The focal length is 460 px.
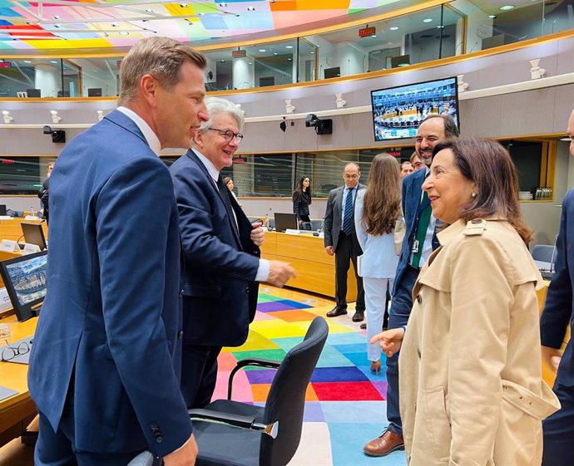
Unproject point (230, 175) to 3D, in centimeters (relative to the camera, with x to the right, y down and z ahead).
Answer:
(-157, -160, 1274)

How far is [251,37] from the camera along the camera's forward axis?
12.6 m

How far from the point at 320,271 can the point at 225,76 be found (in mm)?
8071

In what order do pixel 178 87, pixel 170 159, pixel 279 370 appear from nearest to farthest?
pixel 178 87
pixel 279 370
pixel 170 159

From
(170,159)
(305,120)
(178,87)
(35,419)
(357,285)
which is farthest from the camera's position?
(170,159)

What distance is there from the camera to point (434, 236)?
243 cm

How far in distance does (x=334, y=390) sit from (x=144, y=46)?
9.92 ft

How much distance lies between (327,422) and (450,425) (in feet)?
6.50

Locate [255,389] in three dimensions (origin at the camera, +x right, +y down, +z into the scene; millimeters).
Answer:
(-244, 1225, 3578)

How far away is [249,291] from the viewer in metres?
2.27

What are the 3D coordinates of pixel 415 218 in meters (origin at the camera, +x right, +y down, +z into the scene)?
(0.71, -0.08, 2.51)

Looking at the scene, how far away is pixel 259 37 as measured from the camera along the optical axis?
12359mm

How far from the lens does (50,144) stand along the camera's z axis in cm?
1333

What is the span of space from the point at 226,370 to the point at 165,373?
3.01m

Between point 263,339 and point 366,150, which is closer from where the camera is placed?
point 263,339

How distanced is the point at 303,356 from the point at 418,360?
393 mm

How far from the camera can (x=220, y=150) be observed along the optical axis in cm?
227

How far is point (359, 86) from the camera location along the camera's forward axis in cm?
1007

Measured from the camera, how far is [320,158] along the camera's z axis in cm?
1127

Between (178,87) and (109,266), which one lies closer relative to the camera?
(109,266)

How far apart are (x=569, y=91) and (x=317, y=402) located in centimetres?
640

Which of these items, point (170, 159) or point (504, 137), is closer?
point (504, 137)

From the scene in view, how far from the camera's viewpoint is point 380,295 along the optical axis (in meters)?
3.84
